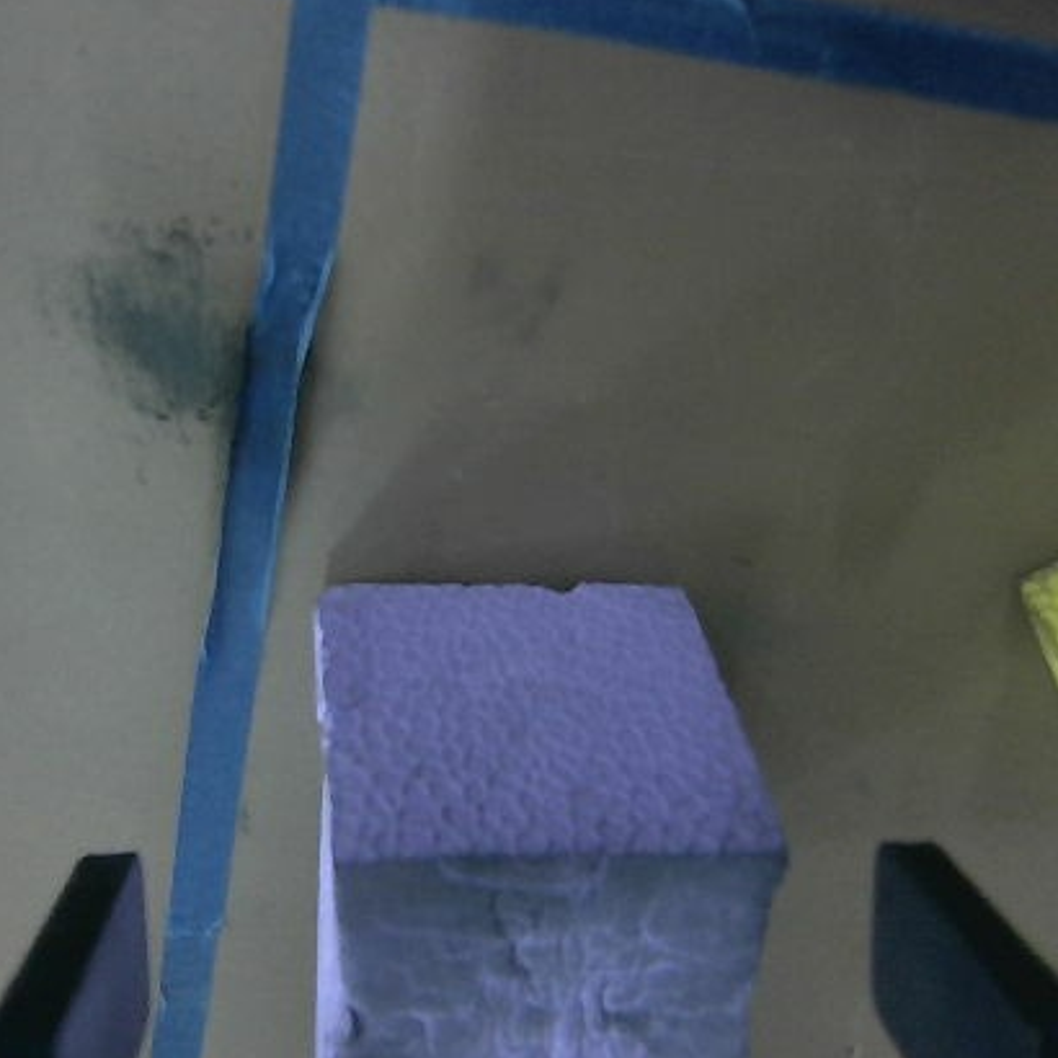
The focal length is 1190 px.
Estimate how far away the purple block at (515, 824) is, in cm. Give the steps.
Actual span ≈ 5.6 cm
Edges: (323, 824), (778, 824)
Span in pixels = 778 - 323 = 455 px
Depth = focal length · actual span / span in pixels = 1190 · 5.6 / 455 = 14.6 cm
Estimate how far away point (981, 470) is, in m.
0.19
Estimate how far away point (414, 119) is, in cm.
15.9
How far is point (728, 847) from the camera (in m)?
0.14
